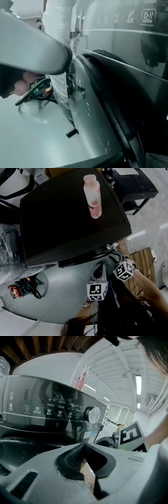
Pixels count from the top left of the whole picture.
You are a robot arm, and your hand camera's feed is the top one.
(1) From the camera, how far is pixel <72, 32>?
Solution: About 0.428 meters
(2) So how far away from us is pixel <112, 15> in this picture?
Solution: About 0.148 meters
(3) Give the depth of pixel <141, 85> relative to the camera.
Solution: About 0.115 meters
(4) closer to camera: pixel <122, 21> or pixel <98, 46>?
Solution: Pixel <122, 21>
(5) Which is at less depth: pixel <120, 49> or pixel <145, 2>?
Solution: Pixel <145, 2>
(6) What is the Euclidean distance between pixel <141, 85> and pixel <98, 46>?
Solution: About 0.115 meters
